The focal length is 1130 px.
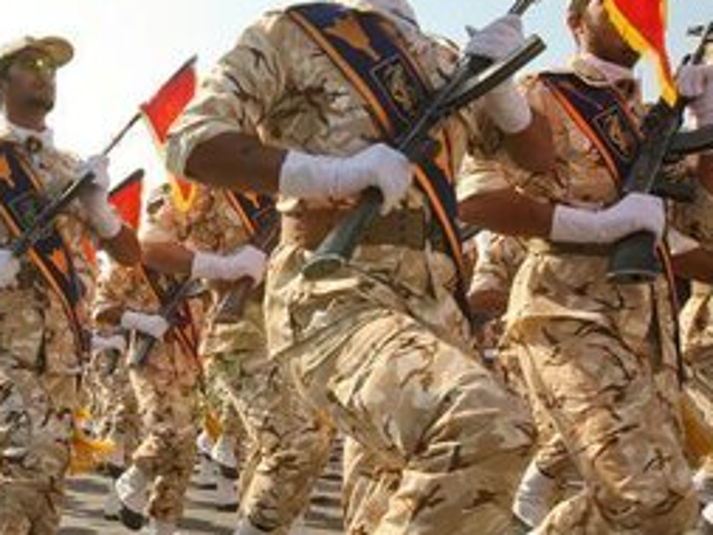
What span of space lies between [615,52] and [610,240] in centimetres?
110

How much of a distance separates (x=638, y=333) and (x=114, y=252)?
270cm

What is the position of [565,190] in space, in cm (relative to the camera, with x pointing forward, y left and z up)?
(461, -83, 31)

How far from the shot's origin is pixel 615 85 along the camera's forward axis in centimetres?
483

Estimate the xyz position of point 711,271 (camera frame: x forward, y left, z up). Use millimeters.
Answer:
(5070, -1542, -18)

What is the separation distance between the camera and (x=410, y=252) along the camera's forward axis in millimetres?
3428

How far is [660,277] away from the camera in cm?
447

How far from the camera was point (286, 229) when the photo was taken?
360 centimetres

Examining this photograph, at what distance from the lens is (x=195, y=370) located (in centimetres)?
891

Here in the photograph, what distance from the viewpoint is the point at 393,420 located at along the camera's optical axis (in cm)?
292

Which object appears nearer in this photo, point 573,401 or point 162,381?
point 573,401

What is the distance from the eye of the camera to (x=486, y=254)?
771 cm

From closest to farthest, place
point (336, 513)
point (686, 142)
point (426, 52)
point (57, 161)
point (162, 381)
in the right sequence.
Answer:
point (426, 52)
point (686, 142)
point (57, 161)
point (162, 381)
point (336, 513)

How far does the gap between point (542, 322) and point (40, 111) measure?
2.93 meters

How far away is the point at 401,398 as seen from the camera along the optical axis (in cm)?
291

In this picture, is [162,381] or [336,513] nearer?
[162,381]

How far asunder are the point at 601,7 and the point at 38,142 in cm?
285

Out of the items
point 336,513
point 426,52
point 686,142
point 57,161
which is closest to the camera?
point 426,52

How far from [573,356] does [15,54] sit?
3265mm

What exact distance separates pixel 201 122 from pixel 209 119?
27 mm

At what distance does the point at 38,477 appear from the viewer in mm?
4879

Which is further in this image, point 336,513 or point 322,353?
point 336,513

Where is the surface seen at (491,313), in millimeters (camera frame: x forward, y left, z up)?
(7939, -930, -322)
